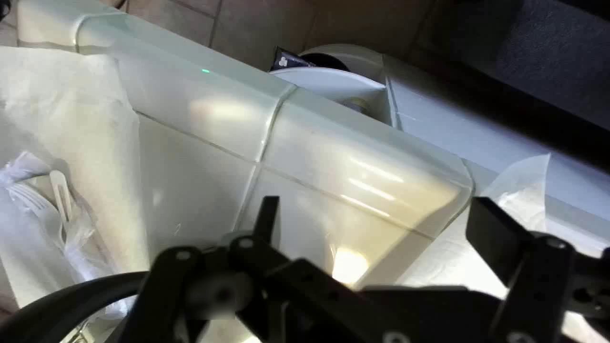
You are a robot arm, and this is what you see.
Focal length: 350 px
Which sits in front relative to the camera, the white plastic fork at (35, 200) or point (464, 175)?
The nearer one is point (464, 175).
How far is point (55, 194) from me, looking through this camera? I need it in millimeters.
Around 312 millimeters.
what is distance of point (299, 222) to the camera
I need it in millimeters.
Looks like 294 millimeters.
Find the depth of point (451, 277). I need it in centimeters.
Roughly 24.8 centimeters from the viewpoint.
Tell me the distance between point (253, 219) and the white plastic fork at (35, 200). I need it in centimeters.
Estimated: 20.0 centimeters.
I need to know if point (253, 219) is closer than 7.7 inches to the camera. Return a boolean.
False
